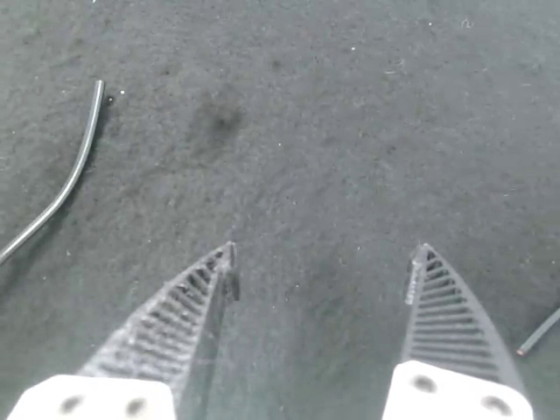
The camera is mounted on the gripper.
Compute the depth of the spot at pixel [73, 344] in camera coordinates.
A: 94 millimeters
B: 278 millimeters
C: 162 millimeters
D: 54 millimeters
=> C
Compute the depth of the spot at pixel [529, 74] in camera coordinates.
A: 141 millimeters
B: 98 millimeters
C: 203 millimeters
D: 292 millimeters
=> C
Compute the depth of the spot at pixel [66, 26] in camera coordinates.
A: 101 millimeters
B: 212 millimeters
=> B
Compute the depth of the spot at pixel [176, 334] in camera coordinates.
A: 136 millimeters
B: 92 millimeters
=> B
Compute the depth of the spot at pixel [293, 342] in camera coordinates.
A: 161 millimeters
B: 105 millimeters
C: 68 millimeters
D: 45 millimeters
=> A
Compute the depth of the spot at pixel [136, 395] in camera coordinates.
A: 331 millimeters
B: 75 millimeters
C: 158 millimeters
D: 36 millimeters
=> B
